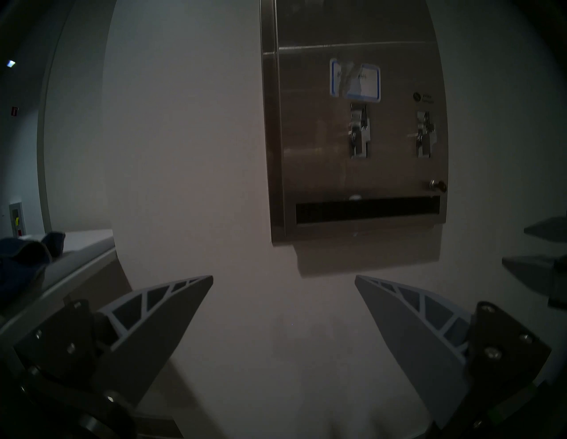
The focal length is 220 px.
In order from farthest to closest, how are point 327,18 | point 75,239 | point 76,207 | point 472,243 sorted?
point 76,207, point 472,243, point 75,239, point 327,18

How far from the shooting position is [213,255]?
0.378 metres

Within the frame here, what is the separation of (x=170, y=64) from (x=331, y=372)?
2.270 feet

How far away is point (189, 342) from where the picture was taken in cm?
40.2

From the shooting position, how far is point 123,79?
304 mm

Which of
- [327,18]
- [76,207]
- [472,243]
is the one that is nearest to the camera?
[327,18]

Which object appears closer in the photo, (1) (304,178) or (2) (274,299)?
(1) (304,178)

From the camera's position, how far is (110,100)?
30.8cm

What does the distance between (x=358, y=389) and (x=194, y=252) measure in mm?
516

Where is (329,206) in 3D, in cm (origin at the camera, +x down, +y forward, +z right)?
(-2.2, 33.6, 7.4)

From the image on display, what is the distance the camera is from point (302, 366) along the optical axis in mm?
445

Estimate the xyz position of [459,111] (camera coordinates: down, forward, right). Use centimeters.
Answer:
(-23.8, 39.7, 38.4)

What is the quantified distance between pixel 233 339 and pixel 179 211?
27.2cm

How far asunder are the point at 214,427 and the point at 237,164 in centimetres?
64.6

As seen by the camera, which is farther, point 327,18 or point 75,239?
point 75,239

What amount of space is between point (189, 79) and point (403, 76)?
35.3cm

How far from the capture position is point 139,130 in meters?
0.325

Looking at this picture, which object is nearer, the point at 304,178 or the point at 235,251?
the point at 304,178

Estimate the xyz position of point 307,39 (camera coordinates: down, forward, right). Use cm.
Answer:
(-27.0, 28.6, 3.7)

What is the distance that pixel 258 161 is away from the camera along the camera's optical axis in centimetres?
36.0

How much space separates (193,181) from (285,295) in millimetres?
266

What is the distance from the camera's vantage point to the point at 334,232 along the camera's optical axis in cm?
34.7

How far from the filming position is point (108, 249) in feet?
1.126
